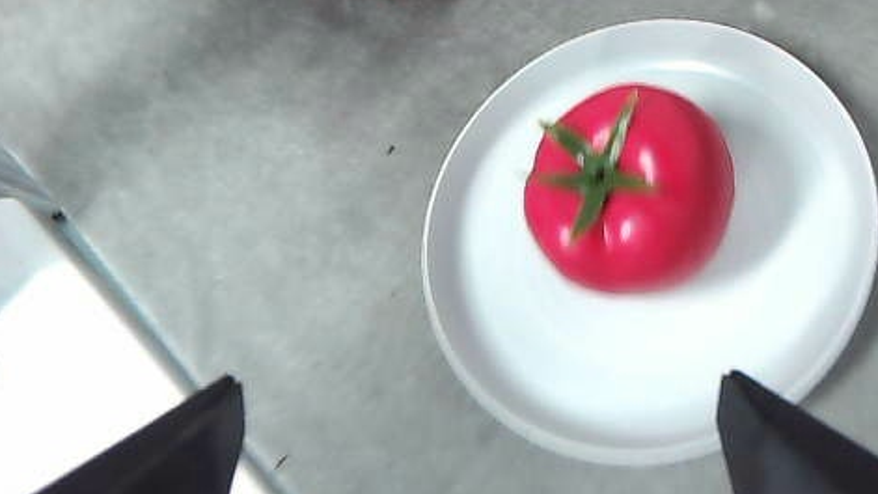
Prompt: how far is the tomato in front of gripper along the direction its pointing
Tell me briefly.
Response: Looks like 17.3 cm.

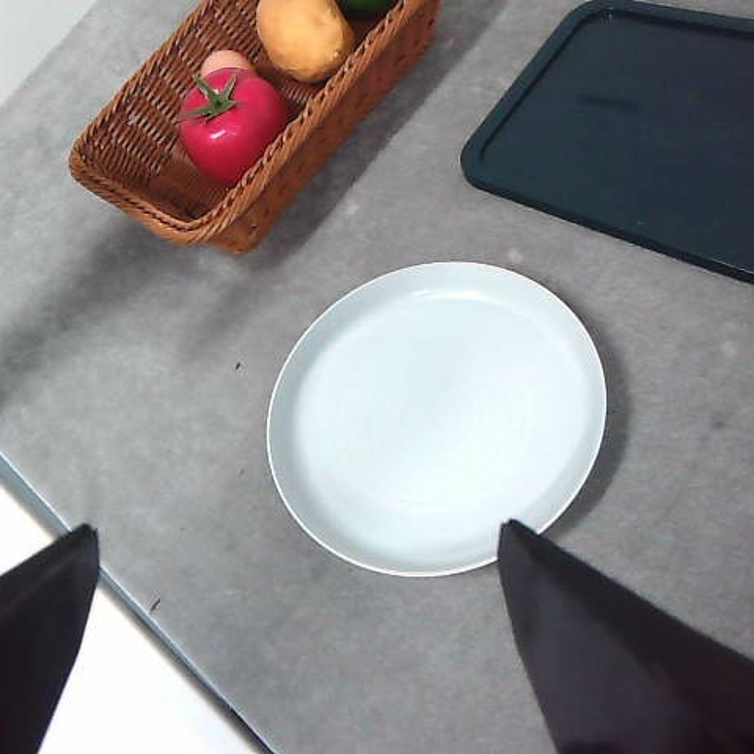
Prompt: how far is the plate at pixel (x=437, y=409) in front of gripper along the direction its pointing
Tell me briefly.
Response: Looks like 26.0 cm.

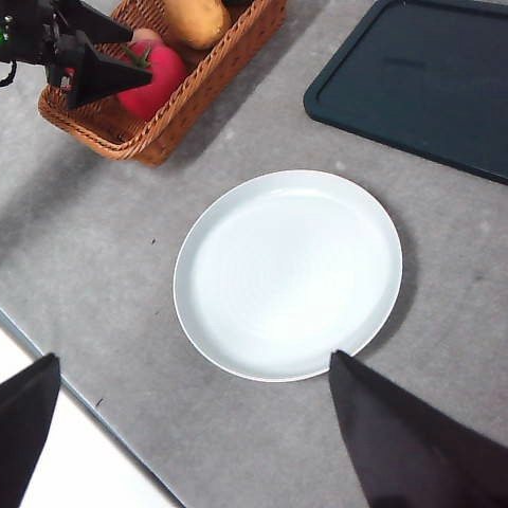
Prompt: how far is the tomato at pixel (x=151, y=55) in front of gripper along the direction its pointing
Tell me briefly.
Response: Looks like 42.5 cm.

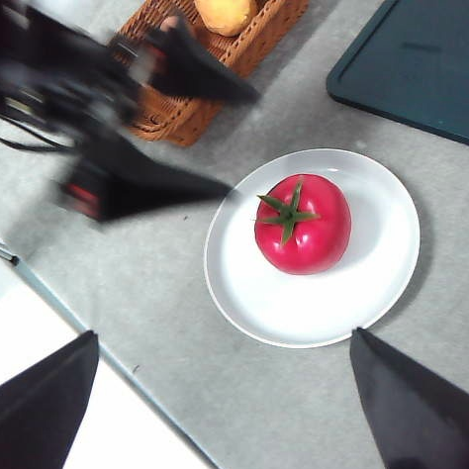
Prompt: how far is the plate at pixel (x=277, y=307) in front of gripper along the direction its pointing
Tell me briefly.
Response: Looks like 23.1 cm.

